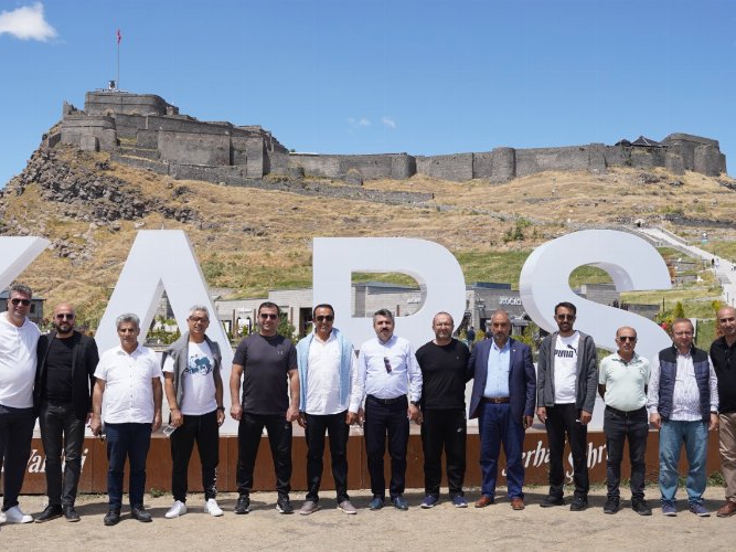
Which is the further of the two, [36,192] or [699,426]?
[36,192]

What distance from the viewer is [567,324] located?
622 centimetres

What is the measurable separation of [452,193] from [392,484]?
73208 mm

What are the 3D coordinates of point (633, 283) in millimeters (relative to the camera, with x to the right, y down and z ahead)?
(2564, 69, 7907)

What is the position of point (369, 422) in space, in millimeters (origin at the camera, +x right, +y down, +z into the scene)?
(8, 1106, 6219)

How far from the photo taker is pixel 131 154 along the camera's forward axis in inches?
2752

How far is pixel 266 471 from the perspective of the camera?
6.82 m

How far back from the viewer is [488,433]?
249 inches

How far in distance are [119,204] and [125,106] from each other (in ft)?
52.7

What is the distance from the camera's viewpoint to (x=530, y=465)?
7033 mm

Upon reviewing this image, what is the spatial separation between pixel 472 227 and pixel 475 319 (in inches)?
1133

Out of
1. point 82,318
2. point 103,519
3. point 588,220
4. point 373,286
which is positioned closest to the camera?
point 103,519

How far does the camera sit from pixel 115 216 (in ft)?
206

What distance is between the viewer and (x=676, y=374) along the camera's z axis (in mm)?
6073

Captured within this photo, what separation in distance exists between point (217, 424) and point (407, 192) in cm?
6760

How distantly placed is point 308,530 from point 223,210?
60.4 meters

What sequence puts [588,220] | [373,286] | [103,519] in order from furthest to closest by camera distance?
[588,220] > [373,286] > [103,519]

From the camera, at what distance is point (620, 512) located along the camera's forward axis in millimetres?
6107

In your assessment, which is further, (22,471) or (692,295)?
(692,295)

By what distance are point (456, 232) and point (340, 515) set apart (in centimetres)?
5271

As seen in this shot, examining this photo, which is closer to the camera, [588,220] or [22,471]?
[22,471]

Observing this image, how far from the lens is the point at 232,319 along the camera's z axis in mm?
34512

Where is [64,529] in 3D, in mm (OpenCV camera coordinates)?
(-2076, 1733, 5641)
